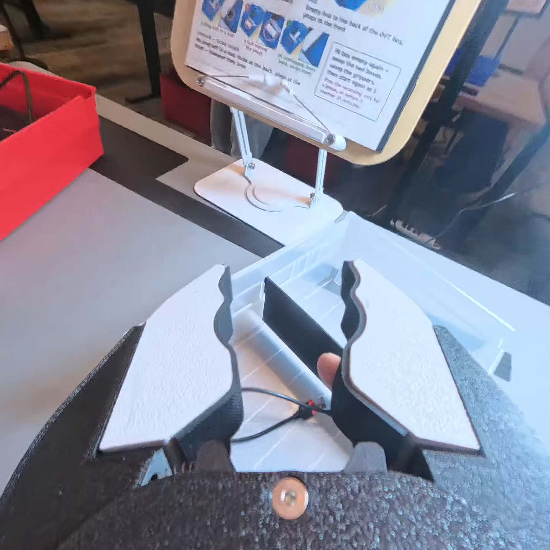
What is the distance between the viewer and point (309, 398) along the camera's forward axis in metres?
0.311

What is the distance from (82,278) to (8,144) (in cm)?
16.7

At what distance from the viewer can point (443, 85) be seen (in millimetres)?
1268

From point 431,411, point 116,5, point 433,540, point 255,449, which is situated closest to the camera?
point 433,540

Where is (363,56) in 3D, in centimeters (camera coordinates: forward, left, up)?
(32.8, -9.6, 23.1)

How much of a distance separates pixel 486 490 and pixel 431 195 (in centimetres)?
214.0

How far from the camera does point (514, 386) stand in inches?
14.05

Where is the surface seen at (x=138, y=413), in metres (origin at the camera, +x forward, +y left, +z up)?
(0.067, 0.030, -0.031)

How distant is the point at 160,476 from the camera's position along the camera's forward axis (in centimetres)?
6.0

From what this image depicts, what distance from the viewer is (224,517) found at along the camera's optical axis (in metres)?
0.046

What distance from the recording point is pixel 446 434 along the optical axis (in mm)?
60

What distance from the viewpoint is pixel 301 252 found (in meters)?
0.328

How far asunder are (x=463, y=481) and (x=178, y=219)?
0.467 meters

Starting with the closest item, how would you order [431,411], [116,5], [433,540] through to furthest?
[433,540] < [431,411] < [116,5]

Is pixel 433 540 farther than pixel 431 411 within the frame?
No

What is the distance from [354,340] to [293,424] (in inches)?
9.71

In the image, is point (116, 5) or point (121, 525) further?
point (116, 5)

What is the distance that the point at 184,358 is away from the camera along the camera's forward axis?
0.081m

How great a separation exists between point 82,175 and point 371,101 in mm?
444

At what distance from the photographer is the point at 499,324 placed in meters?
0.285

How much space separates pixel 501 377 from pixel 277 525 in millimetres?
437

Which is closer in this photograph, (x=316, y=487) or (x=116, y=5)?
(x=316, y=487)

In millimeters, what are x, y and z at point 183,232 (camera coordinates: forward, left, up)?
(450, 132, 60)
